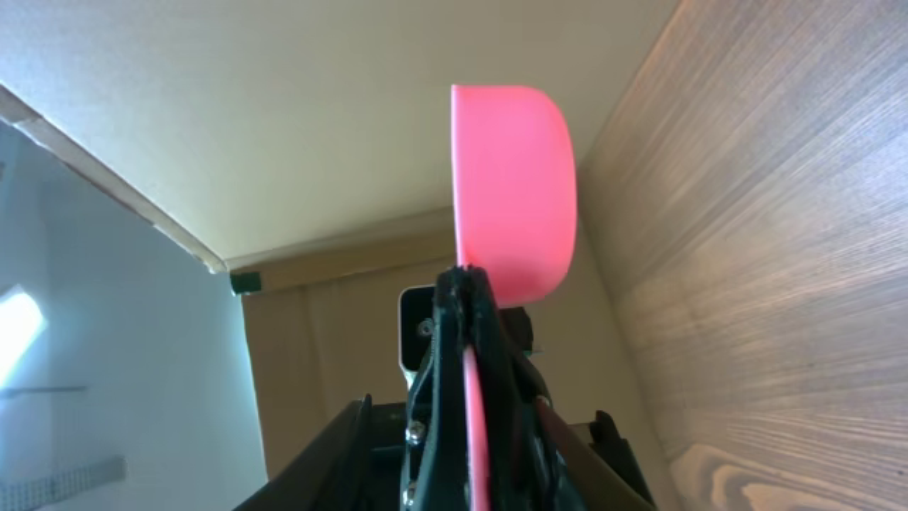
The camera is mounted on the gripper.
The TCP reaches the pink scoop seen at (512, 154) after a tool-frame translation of 0.7 inches to the right, 1.7 inches up and 2.1 inches forward.
